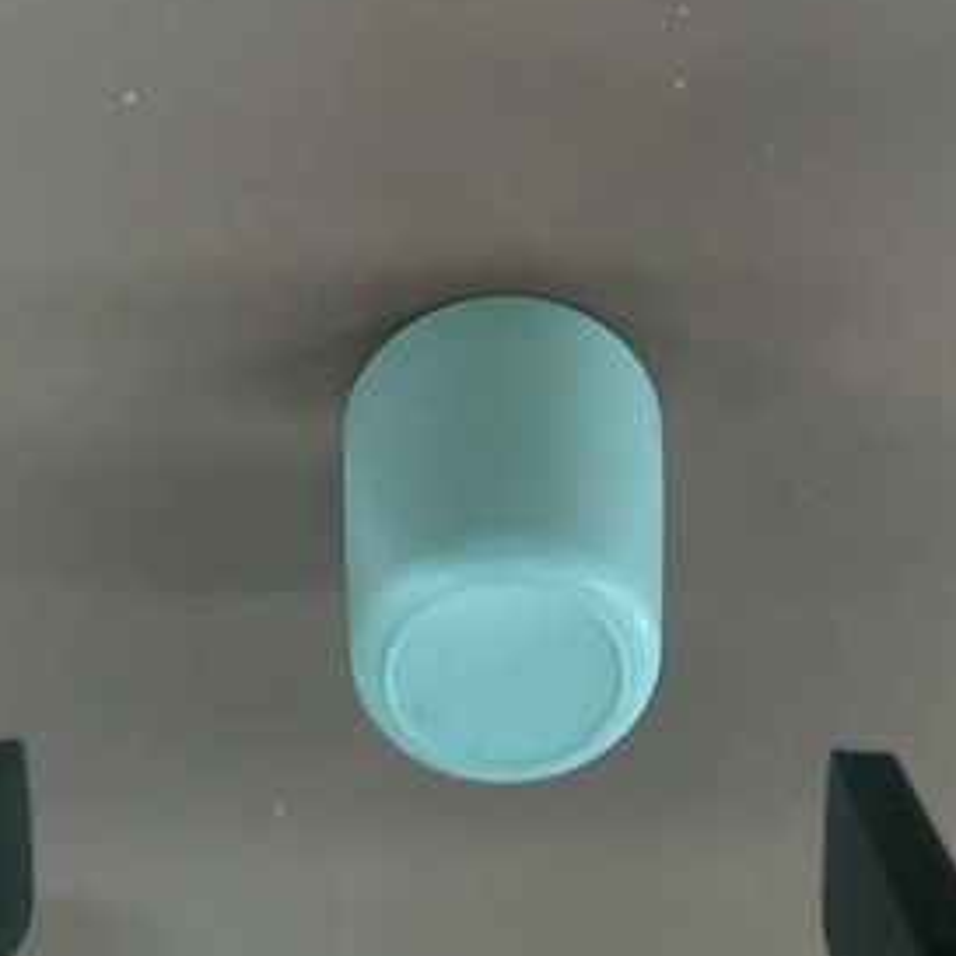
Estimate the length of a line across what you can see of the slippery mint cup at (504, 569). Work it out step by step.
Actual size ~ 10.2 cm
Opposite edges: (504, 295), (504, 782)
Size in the image = 782 - 295 = 487 px
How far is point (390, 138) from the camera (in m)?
0.289
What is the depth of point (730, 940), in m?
0.388
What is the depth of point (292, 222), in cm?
29.6
